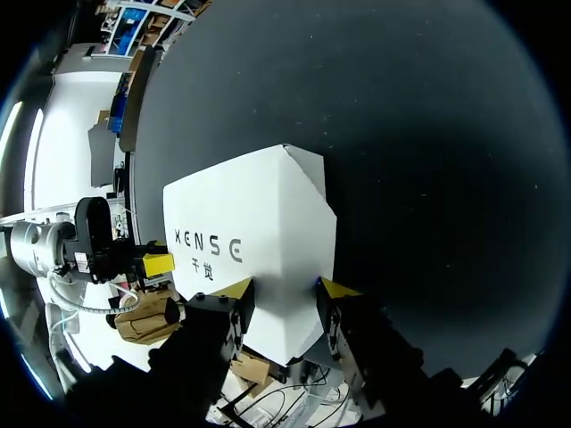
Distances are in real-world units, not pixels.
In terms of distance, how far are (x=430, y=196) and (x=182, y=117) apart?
1.091 feet

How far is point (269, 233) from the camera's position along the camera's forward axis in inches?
3.83

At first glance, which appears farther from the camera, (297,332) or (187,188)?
(187,188)

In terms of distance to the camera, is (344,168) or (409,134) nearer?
(409,134)

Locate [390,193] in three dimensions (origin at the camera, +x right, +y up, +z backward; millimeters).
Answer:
(61, 12, -99)

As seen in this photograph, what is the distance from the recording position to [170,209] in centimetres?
18.9

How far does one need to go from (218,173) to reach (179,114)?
0.765ft

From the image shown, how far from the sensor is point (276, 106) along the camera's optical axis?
0.138 m

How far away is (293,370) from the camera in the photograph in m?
0.774

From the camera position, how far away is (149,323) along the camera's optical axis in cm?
129.8

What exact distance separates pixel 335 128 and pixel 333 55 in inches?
2.61

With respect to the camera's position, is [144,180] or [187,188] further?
[144,180]

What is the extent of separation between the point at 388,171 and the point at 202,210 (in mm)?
135

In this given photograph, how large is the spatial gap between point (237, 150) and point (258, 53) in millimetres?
113

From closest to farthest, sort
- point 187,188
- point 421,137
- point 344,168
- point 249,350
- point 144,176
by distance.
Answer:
point 421,137 → point 344,168 → point 187,188 → point 144,176 → point 249,350

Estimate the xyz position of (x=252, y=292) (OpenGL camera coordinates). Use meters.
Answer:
(-0.021, -0.046, -0.103)

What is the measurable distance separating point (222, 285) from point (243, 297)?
5.6cm

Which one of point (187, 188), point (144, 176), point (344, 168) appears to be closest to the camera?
point (344, 168)

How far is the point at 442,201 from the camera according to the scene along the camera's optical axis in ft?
0.264

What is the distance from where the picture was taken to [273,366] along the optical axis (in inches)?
30.35

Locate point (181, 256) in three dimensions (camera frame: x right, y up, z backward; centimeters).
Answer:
(-11.6, -4.6, -17.9)

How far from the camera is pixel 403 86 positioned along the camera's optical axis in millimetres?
82

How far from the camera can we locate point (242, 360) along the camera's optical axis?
772mm
